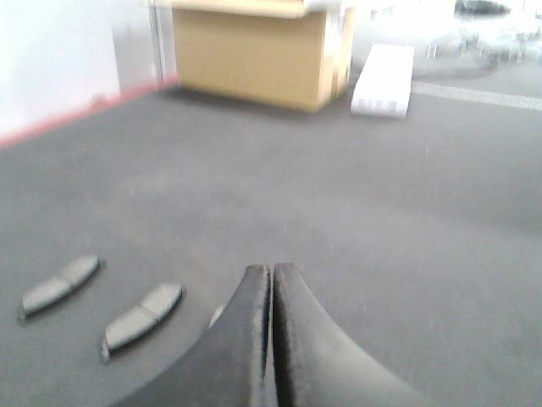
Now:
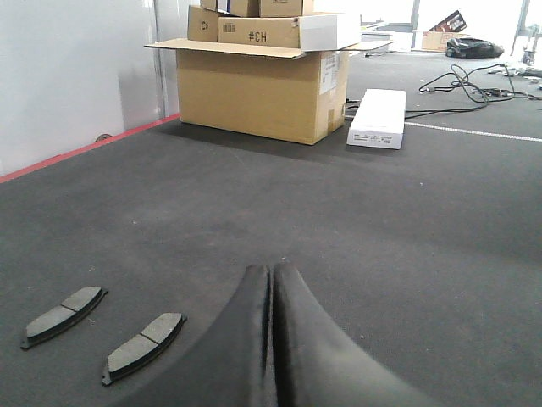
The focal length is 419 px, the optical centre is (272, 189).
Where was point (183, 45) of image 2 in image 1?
[179, 2]
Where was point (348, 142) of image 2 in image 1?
[352, 108]
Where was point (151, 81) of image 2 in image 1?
[147, 41]
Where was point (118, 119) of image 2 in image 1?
[113, 81]
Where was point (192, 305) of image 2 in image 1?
[192, 277]
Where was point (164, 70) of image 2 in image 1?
[161, 29]
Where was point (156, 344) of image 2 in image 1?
[155, 315]
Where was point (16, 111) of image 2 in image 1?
[7, 72]
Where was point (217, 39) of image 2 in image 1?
out of view
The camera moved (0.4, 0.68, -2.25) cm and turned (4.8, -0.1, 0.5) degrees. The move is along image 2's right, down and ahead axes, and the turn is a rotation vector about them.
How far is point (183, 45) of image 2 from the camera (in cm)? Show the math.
In image 1: (179, 2)
Lens distortion: small
With the camera's turn undone = (179, 2) rotated by (-4.8, 0.1, -0.5) degrees = (181, 44)
Shift in x = 181 - 183 = -2 px, too small to triangulate
Depth by eye ≈ 113.9 cm
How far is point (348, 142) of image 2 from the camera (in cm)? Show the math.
In image 1: (352, 108)
Lens distortion: small
With the camera's turn undone = (352, 108) rotated by (-4.8, 0.1, -0.5) degrees = (351, 143)
Shift in x = 351 - 348 = 3 px, too small to triangulate
Depth by eye ≈ 114.7 cm
